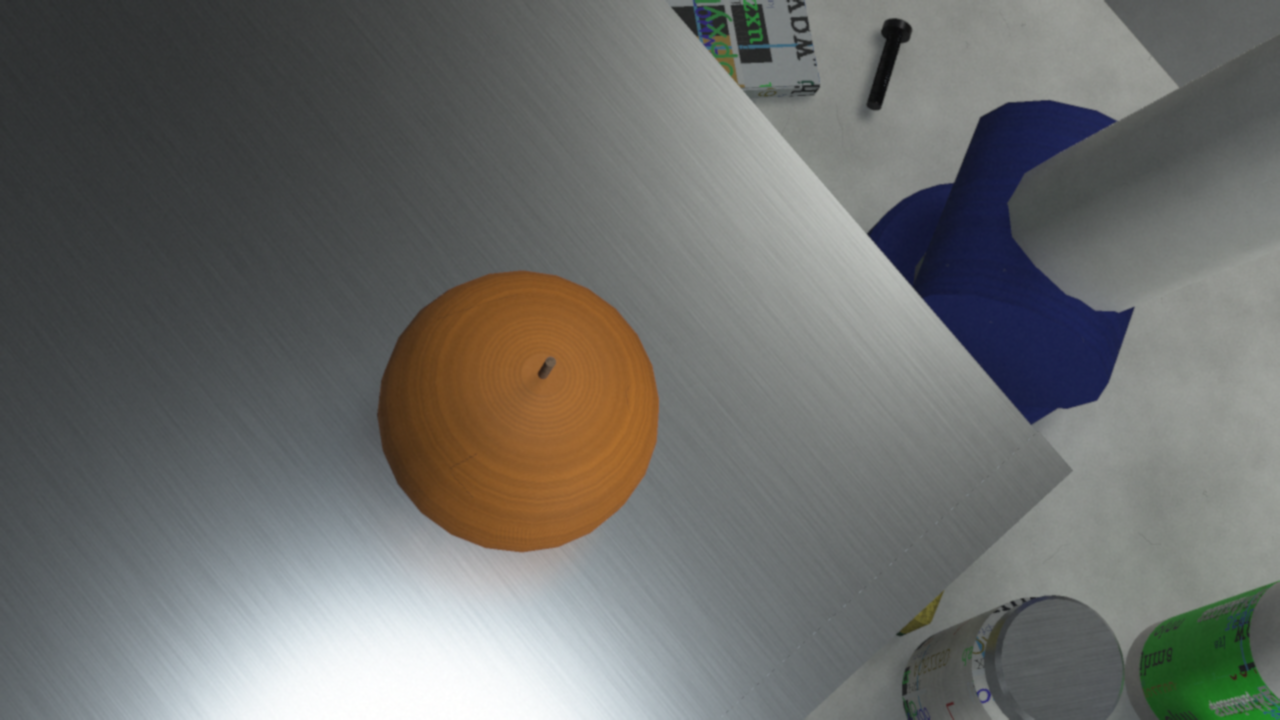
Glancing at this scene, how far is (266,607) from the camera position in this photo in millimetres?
482

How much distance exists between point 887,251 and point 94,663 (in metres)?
0.502

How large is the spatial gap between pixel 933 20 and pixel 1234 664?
0.363 metres

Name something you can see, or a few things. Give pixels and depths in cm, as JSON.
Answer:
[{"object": "jar", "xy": [1018, 665], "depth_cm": 76.2}]

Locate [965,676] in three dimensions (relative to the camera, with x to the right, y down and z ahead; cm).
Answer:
(13.5, 13.1, 78.4)

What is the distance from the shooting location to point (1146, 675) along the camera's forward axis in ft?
2.842

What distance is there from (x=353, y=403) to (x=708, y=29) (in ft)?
1.542

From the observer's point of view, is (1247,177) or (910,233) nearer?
(1247,177)

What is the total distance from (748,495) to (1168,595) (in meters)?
0.450

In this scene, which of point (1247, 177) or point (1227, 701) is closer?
point (1247, 177)

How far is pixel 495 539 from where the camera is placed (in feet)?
1.514

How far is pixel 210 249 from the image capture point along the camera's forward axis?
506 millimetres

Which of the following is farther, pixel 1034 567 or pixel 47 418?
pixel 1034 567

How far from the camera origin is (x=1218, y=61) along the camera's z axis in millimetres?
1765

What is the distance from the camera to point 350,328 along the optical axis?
509mm

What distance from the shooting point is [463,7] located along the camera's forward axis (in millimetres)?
545

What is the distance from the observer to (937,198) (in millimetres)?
899

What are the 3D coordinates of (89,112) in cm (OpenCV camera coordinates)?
(-14.8, -6.7, 51.0)
